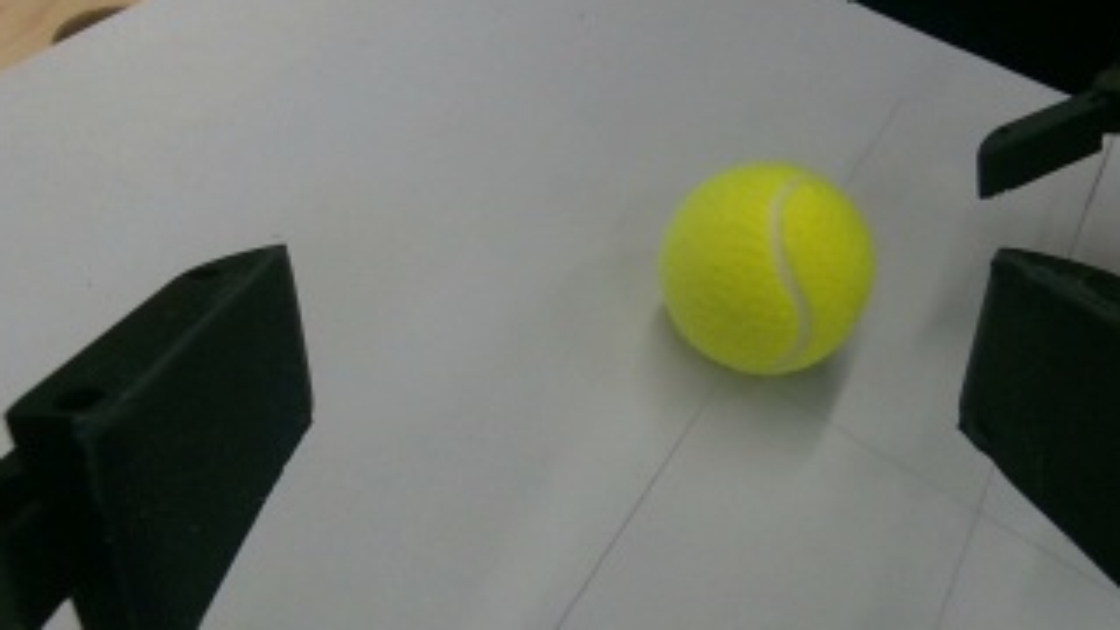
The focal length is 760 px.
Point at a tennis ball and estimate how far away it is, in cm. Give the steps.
Pixel: (764, 246)
Edge pixels: (717, 361), (811, 173)
Size in pixels = √((811 − 717)² + (361 − 173)²) = 210 px
True size ≈ 6.2 cm
Distance from the camera = focal length × true size / size in pixels = 760 × 6.2 / 210 = 22.4 cm
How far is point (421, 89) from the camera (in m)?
0.322
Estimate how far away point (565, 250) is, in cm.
28.3
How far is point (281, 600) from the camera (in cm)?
20.1
